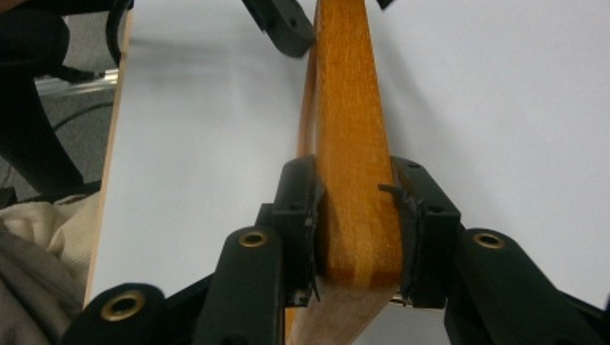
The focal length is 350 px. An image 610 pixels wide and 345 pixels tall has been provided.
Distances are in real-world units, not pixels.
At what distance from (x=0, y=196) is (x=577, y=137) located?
1.739ft

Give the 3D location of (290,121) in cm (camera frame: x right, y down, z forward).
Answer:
(-1.1, -4.2, 28.4)

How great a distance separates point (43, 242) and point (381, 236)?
0.32m

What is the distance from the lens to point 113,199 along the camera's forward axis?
253mm

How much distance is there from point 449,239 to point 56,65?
0.40 meters

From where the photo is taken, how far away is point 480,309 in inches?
2.24

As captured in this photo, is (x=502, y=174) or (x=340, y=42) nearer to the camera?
(x=340, y=42)

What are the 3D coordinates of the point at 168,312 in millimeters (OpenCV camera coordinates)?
(-24, 25, 62)

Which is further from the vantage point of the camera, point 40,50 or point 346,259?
point 40,50

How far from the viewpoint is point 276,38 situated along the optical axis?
15.8 cm

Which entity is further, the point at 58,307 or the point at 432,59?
the point at 432,59

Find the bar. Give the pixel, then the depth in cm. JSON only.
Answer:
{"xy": [346, 99], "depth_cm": 11.3}

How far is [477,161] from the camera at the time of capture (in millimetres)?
252

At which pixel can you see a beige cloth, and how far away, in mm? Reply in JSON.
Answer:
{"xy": [75, 232], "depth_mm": 302}

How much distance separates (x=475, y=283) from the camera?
60 mm

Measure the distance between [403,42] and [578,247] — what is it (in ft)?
0.74

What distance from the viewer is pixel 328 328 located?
98 millimetres

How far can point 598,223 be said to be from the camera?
22.0 centimetres

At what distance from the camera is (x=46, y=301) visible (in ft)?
0.84
